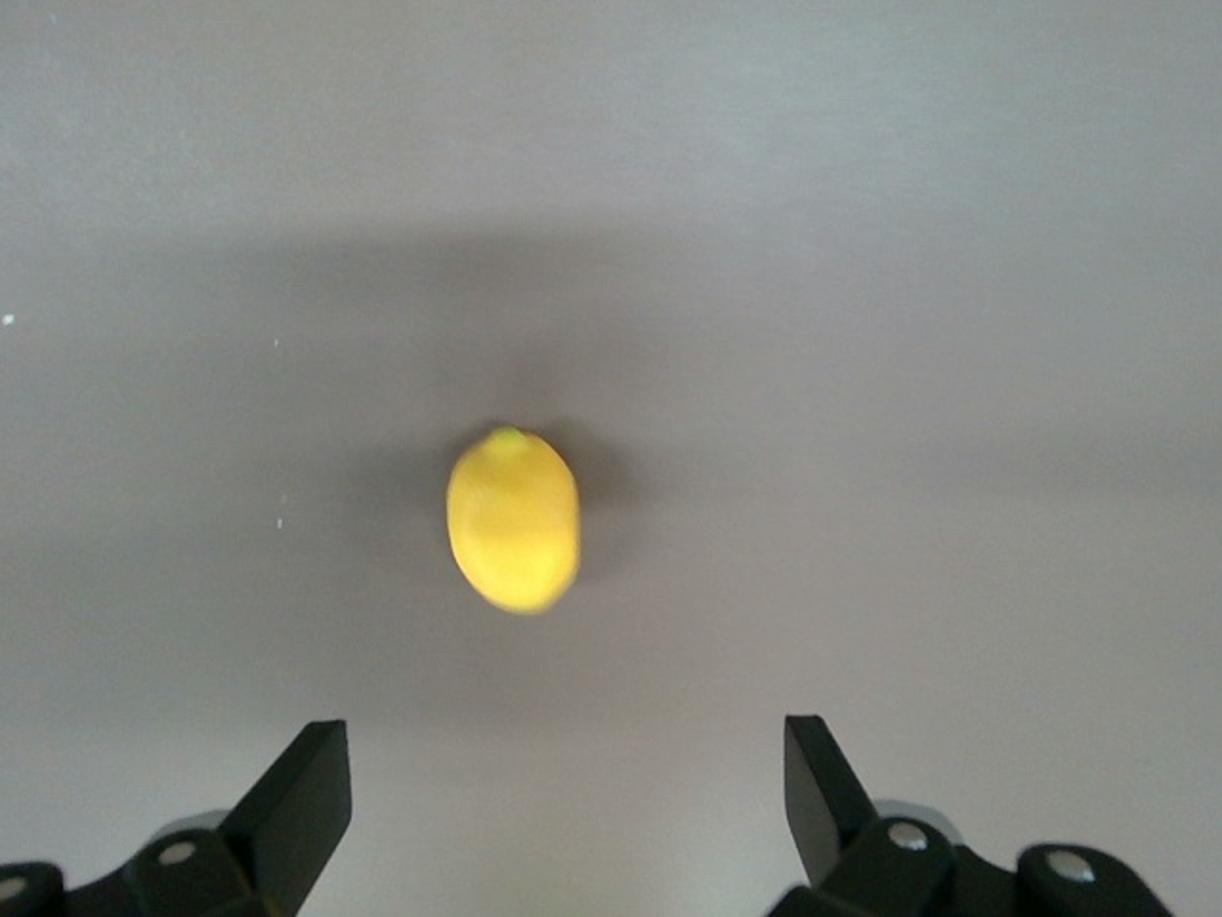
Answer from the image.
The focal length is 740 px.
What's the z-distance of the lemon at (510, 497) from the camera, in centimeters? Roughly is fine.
33 centimeters
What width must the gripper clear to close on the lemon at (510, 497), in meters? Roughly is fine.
0.06 meters
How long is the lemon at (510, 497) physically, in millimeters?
88 millimeters
